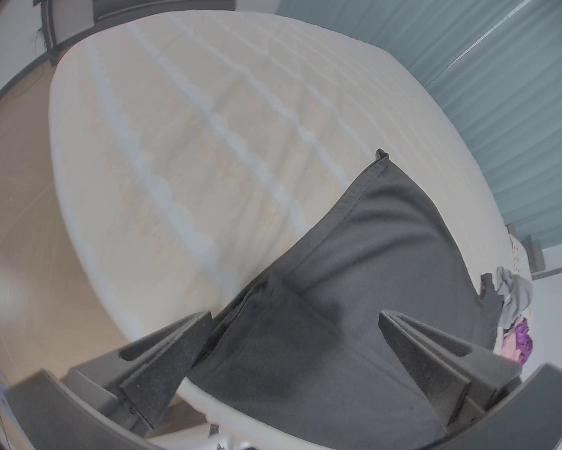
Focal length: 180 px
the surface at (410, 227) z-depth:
0.202 m
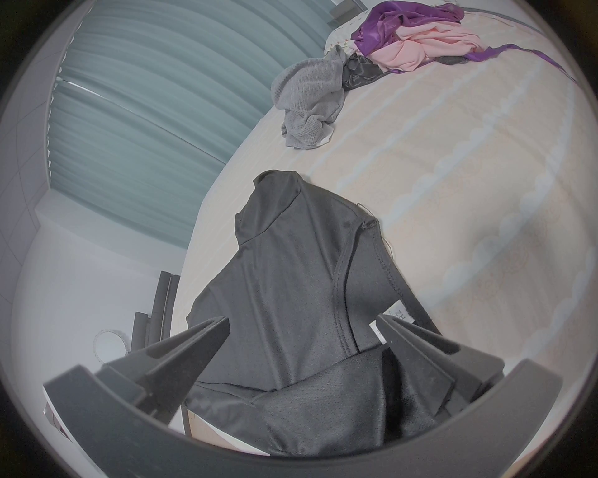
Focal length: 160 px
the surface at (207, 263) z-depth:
0.495 m
